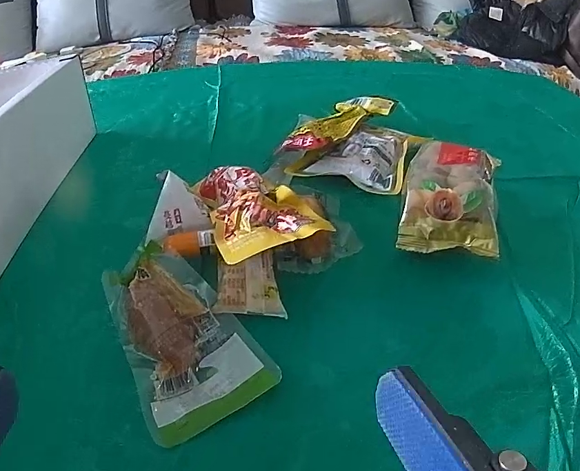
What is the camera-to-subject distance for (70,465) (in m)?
0.162

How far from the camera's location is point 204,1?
4.356 feet

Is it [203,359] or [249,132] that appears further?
[249,132]

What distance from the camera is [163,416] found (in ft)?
0.620

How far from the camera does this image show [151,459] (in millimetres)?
172

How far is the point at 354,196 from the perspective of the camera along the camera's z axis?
13.73 inches

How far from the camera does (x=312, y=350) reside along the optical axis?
22.9cm

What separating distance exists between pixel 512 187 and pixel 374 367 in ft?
0.842

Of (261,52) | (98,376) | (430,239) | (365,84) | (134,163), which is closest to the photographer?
(98,376)

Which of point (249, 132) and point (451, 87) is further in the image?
point (451, 87)

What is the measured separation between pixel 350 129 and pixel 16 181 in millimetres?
297

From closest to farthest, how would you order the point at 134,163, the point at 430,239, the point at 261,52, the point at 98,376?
the point at 98,376, the point at 430,239, the point at 134,163, the point at 261,52

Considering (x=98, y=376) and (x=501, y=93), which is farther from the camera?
(x=501, y=93)

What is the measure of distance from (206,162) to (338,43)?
2.804 ft

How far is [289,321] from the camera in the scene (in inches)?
9.60

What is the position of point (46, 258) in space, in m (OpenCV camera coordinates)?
(-0.180, 0.017, 0.280)

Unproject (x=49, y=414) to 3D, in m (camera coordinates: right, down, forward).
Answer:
(-0.122, 0.095, 0.183)

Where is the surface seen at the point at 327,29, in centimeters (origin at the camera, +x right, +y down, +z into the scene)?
(14.5, -63.6, 122.6)

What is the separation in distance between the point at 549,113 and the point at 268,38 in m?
0.819

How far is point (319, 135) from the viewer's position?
0.370 metres

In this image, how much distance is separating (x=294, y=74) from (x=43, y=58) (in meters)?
0.839

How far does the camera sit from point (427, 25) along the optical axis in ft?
4.316

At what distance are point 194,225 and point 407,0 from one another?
1420 mm
